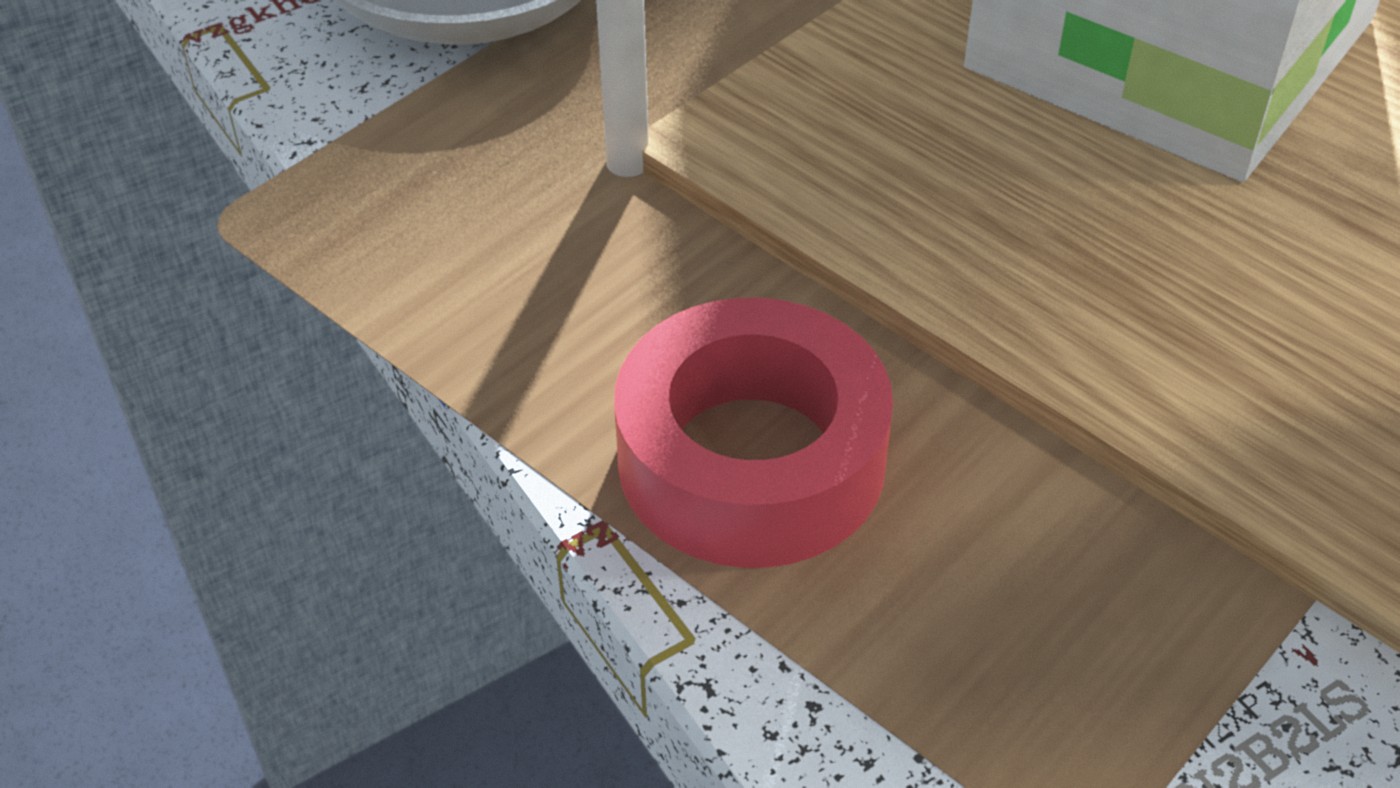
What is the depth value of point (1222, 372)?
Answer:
339mm.
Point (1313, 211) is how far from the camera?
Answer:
Depth: 371mm.
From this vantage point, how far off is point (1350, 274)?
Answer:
The depth is 358mm.
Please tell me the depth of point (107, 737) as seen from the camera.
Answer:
That's 1344mm.
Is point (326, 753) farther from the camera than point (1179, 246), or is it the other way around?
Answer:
Point (326, 753).
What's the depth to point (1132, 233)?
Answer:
Roughly 367mm from the viewpoint.
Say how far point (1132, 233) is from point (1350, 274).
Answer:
Around 46mm.
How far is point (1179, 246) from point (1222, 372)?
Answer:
Estimated: 37mm.
